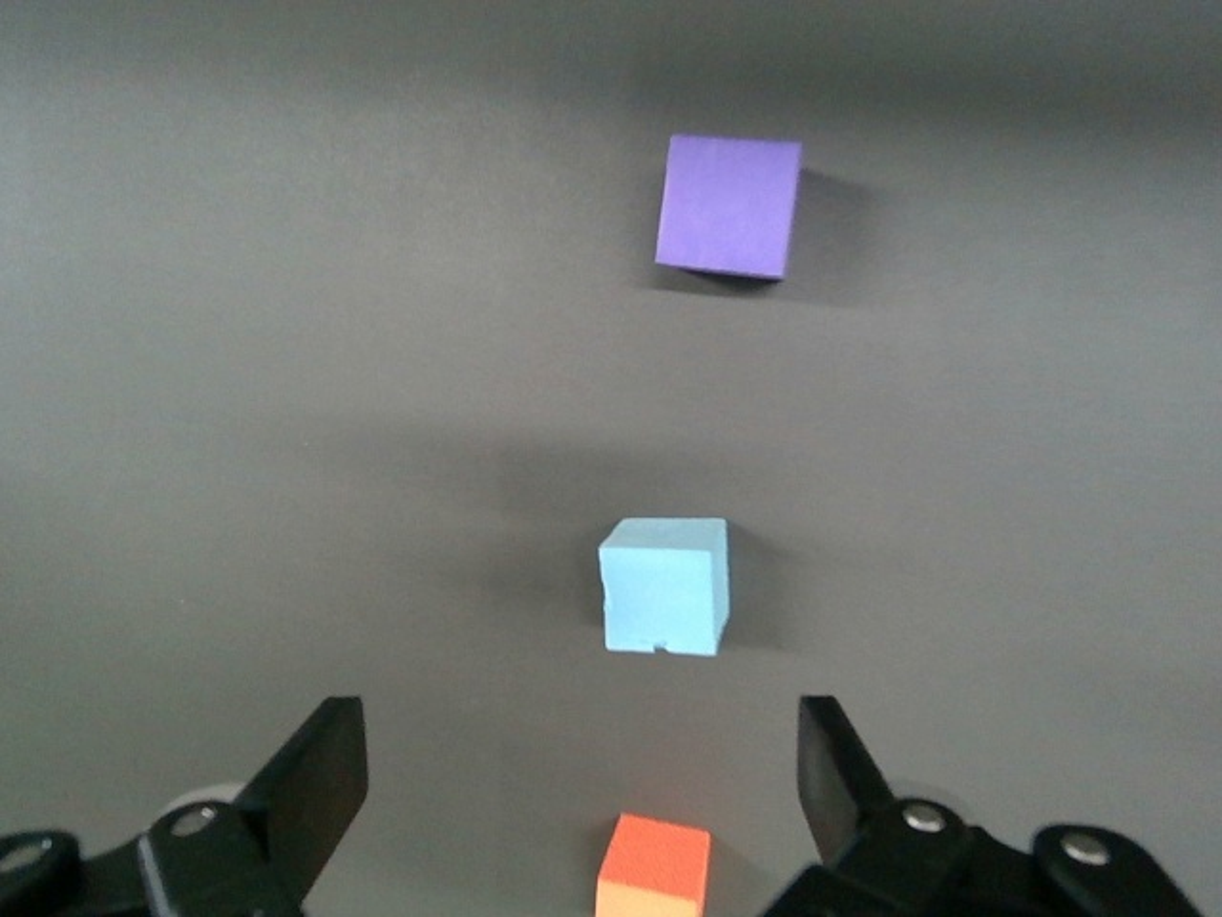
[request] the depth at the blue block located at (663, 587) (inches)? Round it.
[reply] 15 inches
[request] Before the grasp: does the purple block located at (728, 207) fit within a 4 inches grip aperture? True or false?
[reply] true
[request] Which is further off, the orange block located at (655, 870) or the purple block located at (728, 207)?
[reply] the orange block
